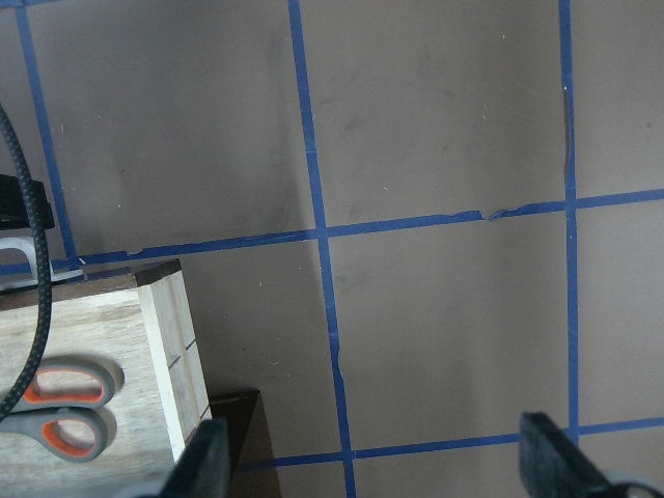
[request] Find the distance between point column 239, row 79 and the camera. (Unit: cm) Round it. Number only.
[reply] 43
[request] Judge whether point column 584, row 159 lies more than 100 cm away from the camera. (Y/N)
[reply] N
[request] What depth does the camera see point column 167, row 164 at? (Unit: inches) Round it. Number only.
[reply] 18
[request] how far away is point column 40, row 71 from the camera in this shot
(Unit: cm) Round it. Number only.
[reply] 43
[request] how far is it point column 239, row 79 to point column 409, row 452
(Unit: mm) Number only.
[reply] 408
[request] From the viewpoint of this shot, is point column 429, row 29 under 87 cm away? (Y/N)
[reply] Y
